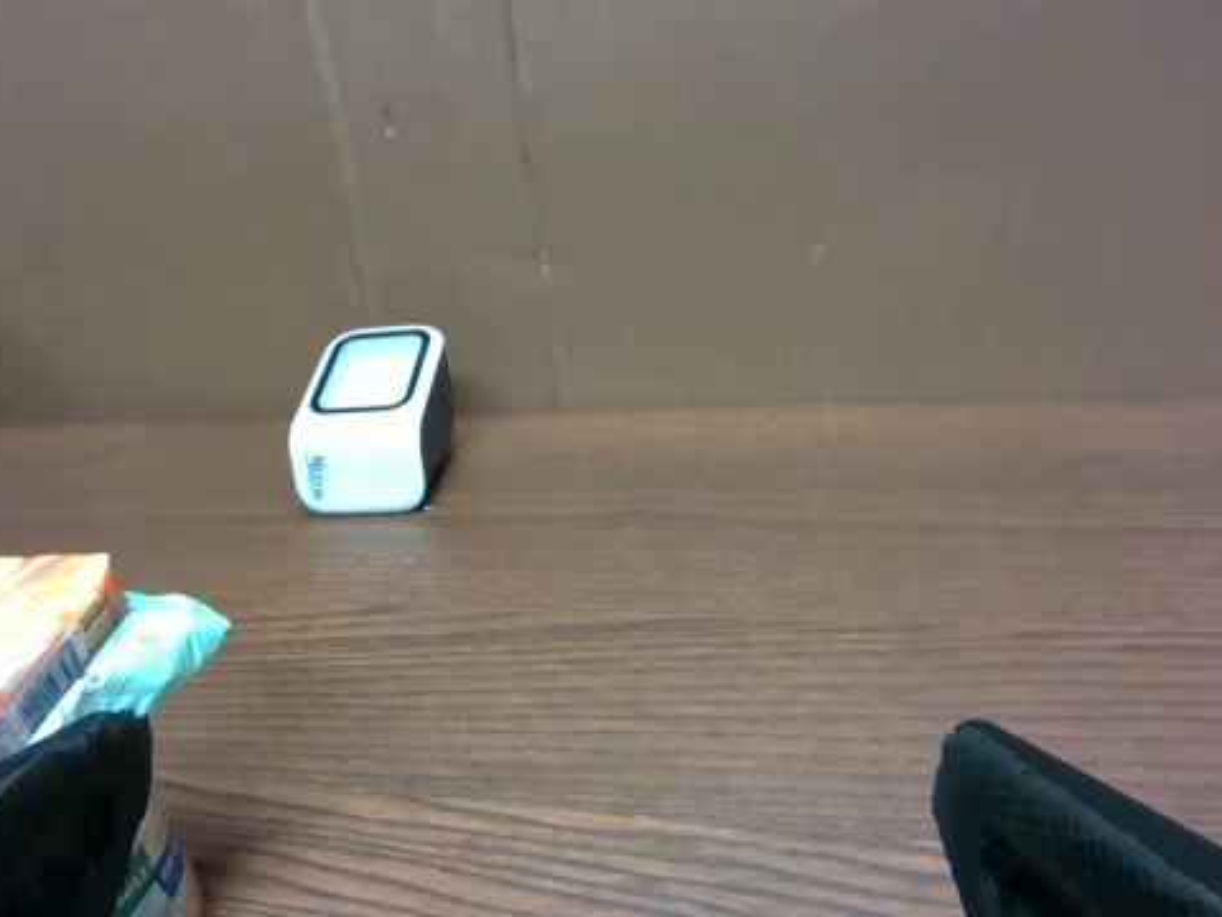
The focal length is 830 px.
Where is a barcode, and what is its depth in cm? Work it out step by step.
Position in the image: (62, 673)
Edges: (23, 720), (80, 648)
Size in pixels = sqrt((80 - 23)^2 + (720 - 648)^2) = 92 px
Physical size ≈ 2.5 cm
Distance from the camera = focal length * physical size / size in pixels = 830 * 2.5 / 92 = 22.6 cm
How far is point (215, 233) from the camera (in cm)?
66.6
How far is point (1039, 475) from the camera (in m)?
0.481
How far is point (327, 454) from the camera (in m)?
0.523
